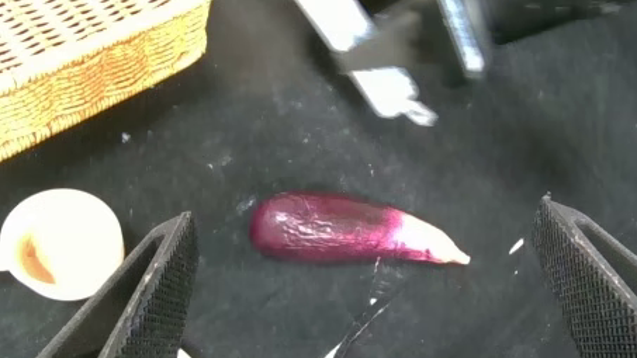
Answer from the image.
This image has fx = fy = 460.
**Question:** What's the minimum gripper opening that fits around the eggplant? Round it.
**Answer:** 4cm

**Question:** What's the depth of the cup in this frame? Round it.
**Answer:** 25cm

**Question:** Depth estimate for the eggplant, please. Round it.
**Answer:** 30cm

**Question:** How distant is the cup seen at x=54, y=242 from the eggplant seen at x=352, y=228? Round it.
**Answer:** 18cm

